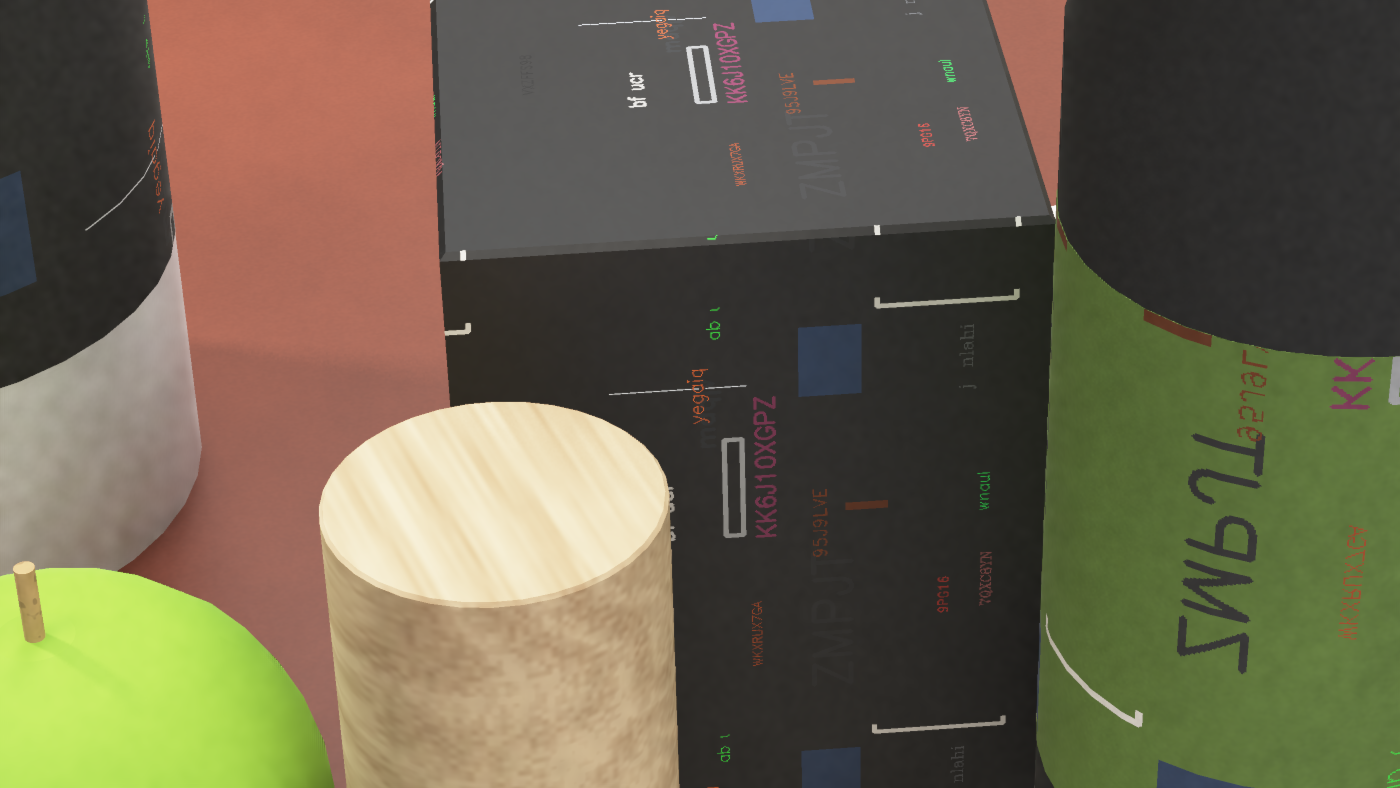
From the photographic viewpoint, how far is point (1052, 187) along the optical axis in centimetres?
61.9

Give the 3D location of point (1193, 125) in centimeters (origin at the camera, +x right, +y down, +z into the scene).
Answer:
(5.0, -2.7, 35.8)

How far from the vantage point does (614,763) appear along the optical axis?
1.309 feet

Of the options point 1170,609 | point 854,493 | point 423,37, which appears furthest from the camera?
point 423,37

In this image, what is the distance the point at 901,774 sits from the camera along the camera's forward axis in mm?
469

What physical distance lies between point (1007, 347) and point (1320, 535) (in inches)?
2.55

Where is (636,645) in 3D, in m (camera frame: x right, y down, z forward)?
(-0.007, 0.028, 0.394)

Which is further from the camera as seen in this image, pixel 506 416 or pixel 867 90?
pixel 867 90

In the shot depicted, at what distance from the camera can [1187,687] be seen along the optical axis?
0.395 metres

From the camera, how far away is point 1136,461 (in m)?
0.385

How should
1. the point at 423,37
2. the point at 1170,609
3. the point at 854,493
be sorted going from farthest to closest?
the point at 423,37, the point at 854,493, the point at 1170,609

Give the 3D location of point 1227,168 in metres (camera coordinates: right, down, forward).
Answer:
(0.053, -0.023, 0.358)

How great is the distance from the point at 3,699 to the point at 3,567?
10.8 centimetres

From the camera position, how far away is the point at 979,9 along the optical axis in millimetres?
467

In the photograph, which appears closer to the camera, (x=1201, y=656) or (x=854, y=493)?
(x=1201, y=656)

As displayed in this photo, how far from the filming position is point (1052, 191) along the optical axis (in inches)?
24.32

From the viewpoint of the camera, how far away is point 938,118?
1.453 ft

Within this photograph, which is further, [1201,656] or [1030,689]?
[1030,689]

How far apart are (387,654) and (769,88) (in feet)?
0.330

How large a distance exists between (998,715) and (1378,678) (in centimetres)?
8.4

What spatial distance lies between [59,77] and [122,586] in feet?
0.290

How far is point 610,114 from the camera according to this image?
446mm
